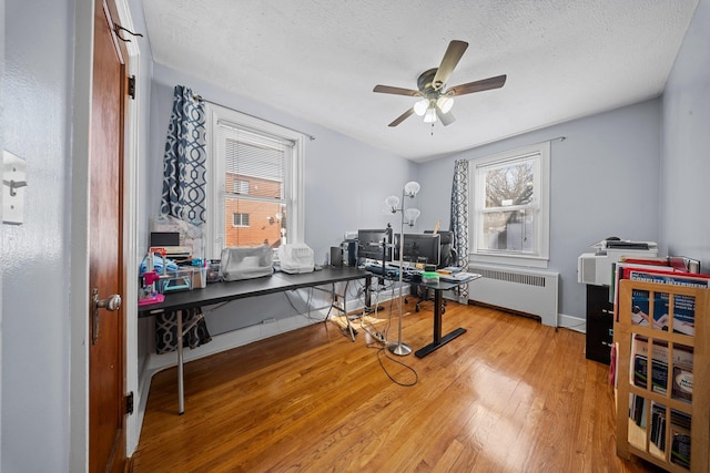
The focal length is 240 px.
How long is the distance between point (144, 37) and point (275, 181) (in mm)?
1493

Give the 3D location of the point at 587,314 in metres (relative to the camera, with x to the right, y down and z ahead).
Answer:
(2.23, 0.74, 2.30)

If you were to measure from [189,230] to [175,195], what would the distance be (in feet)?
1.06

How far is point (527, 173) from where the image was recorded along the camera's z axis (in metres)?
3.41

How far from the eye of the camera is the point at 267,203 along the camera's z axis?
110 inches

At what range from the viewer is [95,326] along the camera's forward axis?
77 centimetres

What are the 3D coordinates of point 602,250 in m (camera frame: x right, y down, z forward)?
(2.42, 0.14, 2.35)

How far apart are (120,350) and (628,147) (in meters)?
4.58

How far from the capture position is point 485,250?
3830 millimetres

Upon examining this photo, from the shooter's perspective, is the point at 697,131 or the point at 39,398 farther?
the point at 697,131

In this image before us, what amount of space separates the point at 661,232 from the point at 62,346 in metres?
4.14

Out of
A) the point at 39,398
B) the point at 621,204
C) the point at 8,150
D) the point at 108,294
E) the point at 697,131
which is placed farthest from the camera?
the point at 621,204

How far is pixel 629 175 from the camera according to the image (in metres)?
2.59

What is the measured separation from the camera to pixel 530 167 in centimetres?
338

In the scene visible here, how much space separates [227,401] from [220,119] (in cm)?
247

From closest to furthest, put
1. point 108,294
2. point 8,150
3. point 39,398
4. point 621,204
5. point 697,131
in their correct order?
point 8,150 → point 39,398 → point 108,294 → point 697,131 → point 621,204

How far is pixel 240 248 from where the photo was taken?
7.29 ft

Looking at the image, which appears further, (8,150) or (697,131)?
(697,131)

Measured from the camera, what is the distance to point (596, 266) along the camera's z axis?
87.5 inches

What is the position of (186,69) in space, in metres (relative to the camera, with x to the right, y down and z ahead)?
(-1.49, -1.49, 2.13)

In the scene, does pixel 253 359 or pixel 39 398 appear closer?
pixel 39 398

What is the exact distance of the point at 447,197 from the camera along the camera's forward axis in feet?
13.9

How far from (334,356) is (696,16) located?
11.4 feet
